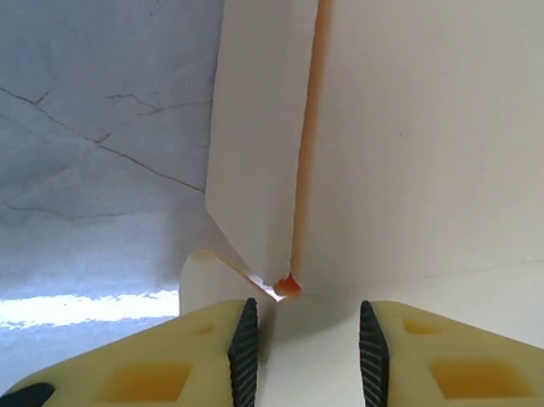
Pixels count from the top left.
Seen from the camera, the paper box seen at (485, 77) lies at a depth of 0.10 m.
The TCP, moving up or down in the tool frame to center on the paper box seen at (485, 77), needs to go 0.04 m up.
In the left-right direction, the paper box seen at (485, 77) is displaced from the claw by 0.04 m to the right.
